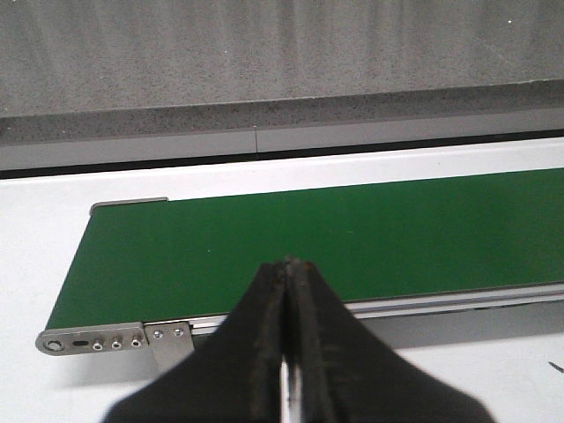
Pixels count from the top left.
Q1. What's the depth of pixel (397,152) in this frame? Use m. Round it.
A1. It's 0.67 metres away.

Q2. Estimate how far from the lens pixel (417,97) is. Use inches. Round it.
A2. I'd estimate 24 inches.

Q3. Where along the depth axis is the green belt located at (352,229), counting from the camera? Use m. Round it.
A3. Roughly 0.41 metres.

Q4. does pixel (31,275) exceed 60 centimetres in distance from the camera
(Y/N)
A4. N

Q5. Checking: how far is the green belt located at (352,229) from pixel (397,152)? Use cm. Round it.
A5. Close to 30 centimetres.

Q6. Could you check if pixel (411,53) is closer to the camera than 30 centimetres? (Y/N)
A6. N

